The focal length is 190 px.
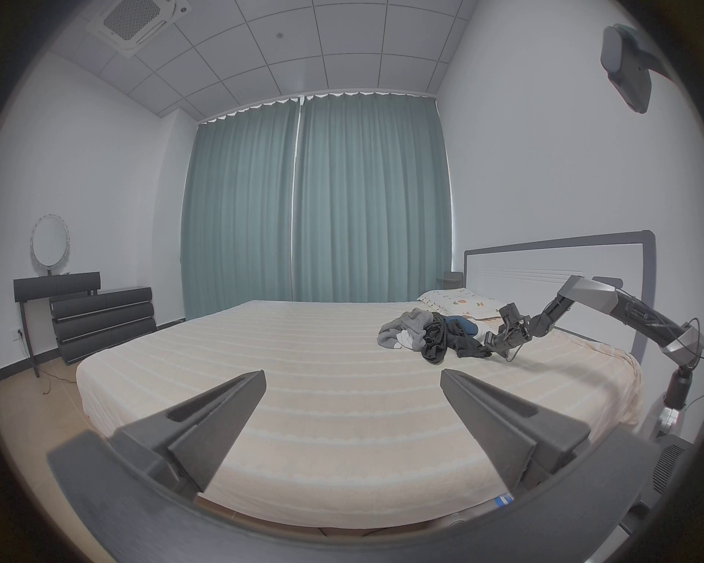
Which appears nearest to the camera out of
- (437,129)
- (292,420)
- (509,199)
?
(292,420)

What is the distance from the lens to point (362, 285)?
192.8 centimetres

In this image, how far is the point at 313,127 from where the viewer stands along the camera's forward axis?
5.906 ft

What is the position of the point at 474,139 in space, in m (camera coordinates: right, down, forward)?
(1.058, -1.211, 1.212)

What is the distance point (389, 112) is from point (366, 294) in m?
2.146

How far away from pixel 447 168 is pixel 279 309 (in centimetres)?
222.5

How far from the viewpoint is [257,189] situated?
187.8 cm

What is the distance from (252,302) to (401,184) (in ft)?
6.101

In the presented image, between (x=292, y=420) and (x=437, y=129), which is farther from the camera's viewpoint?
(x=437, y=129)

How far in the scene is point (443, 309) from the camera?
1.131 m

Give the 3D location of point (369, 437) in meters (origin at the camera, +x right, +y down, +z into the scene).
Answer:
(0.034, 0.291, 0.289)

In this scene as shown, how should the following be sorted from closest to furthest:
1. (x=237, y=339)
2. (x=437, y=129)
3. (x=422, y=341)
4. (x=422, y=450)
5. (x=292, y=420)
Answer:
(x=422, y=450) → (x=292, y=420) → (x=422, y=341) → (x=237, y=339) → (x=437, y=129)

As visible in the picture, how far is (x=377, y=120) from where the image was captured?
69.73 inches

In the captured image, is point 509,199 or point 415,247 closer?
point 509,199

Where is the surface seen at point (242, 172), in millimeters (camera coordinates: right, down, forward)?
(-1274, -1284, 1868)

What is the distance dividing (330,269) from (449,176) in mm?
1667

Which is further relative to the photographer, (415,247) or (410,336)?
(415,247)

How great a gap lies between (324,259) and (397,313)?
0.999m

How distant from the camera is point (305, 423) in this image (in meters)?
0.321

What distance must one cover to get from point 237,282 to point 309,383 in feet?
6.339

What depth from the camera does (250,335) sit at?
2.575ft

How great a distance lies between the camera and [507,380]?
395mm

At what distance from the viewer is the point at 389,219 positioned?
186.8 cm
